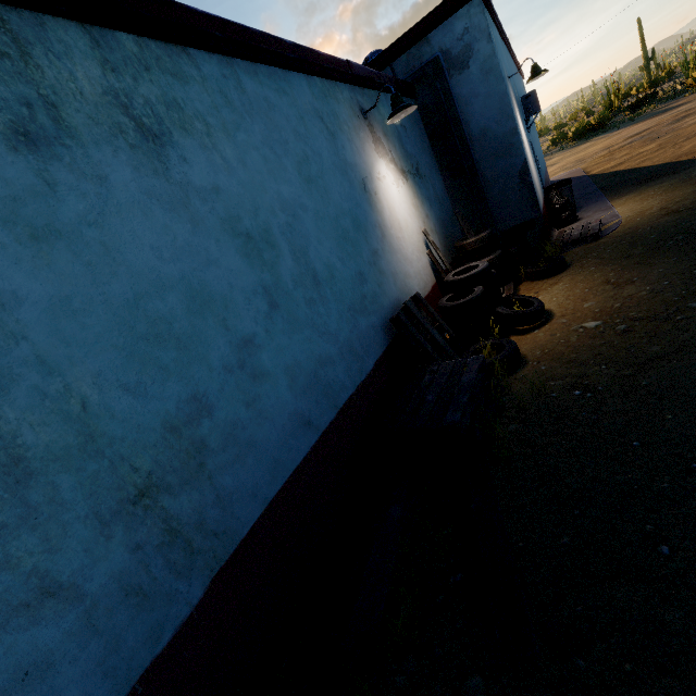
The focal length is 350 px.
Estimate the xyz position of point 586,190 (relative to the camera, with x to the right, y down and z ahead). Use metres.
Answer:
(7.83, -5.15, 11.41)

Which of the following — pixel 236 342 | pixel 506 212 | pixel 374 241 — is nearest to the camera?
pixel 236 342

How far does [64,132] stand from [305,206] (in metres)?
1.96

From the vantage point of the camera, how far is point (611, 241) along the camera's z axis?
6281 mm

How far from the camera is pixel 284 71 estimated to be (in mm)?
3693

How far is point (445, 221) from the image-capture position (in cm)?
723

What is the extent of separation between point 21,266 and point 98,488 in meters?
1.11

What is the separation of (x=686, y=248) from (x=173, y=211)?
6.38 m

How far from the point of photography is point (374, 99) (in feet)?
18.1

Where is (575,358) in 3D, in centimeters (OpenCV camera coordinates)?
(246, 11, 376)

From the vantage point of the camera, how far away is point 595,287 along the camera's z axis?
194 inches

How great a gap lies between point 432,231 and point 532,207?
2.55 metres

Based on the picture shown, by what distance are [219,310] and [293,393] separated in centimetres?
87

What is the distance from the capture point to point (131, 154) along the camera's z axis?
217 cm

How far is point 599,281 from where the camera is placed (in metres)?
5.05

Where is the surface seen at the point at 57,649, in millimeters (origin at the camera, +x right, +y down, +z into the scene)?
(-1228, 1274, 1469)

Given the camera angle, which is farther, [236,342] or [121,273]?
[236,342]

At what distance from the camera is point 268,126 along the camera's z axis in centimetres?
329

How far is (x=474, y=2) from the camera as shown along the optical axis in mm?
6180

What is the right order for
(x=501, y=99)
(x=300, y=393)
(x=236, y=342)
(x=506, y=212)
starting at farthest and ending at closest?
(x=506, y=212) > (x=501, y=99) > (x=300, y=393) > (x=236, y=342)

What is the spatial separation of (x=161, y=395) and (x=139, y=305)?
1.77 ft

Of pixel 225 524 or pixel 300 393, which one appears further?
pixel 300 393

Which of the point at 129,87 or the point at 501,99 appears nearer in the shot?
the point at 129,87
